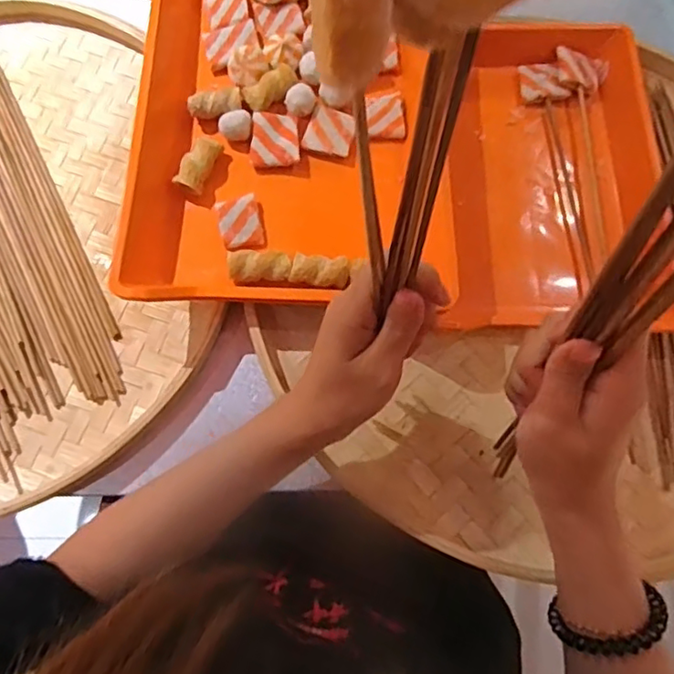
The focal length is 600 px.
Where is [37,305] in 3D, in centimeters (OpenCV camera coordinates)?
(-26.2, -2.9, 50.6)

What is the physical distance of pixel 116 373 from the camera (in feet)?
1.631

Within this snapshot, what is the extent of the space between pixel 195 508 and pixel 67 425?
0.167m

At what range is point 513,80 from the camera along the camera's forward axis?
558 mm

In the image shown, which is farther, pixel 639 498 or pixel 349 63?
pixel 639 498

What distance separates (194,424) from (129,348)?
0.282ft

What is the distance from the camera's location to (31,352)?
0.498 m

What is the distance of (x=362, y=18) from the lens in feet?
0.444

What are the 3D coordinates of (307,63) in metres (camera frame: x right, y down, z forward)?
(-0.028, -0.251, 0.517)

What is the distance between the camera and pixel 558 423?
1.117 ft

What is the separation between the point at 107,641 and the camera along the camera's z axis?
270mm

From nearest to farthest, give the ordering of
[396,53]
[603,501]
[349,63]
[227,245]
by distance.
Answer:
[349,63] → [603,501] → [227,245] → [396,53]

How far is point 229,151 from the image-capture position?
0.504 metres

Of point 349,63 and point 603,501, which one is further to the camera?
point 603,501

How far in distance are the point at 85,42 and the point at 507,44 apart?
0.427m

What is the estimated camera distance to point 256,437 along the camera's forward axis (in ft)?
1.292

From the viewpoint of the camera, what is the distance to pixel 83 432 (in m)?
0.491

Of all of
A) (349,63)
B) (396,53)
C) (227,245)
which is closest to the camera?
(349,63)

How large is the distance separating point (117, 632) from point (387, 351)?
0.617 ft

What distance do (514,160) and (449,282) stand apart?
18.2 cm

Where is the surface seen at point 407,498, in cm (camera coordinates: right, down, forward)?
(5.2, 12.0, 48.1)

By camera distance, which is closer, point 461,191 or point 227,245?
point 227,245

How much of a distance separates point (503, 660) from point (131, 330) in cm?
44.4
